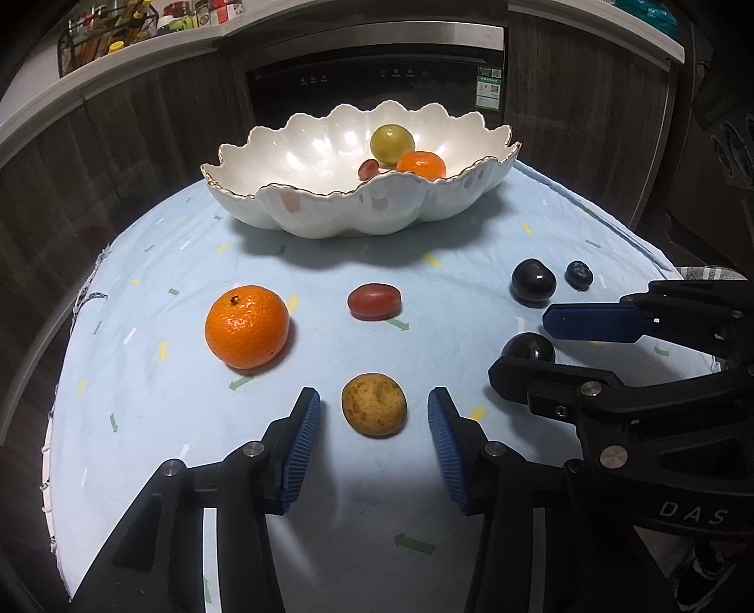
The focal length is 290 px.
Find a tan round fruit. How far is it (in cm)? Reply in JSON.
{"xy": [372, 399], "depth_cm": 10.7}
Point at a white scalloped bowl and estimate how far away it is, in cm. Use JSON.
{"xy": [315, 154], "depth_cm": 30.7}
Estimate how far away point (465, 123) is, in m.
0.26
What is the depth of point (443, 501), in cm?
9.6
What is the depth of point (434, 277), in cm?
17.9
